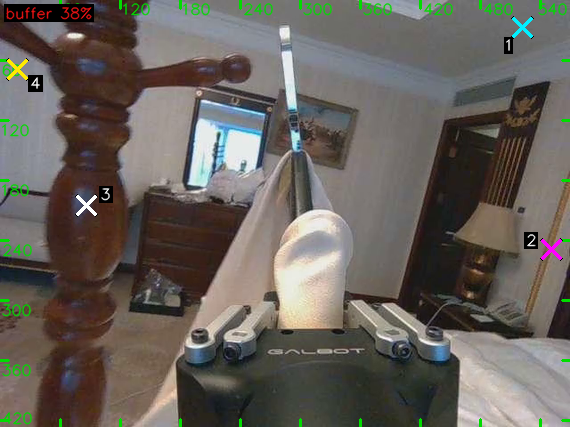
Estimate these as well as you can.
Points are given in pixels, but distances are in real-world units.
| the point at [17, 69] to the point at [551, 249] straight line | 4.31 m. |
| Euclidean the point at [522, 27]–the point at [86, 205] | 2.97 m. |
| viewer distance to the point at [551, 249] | 2.30 m. |
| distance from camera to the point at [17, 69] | 2.92 m. |
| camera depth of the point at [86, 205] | 0.35 m. |
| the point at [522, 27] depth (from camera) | 2.35 m. |
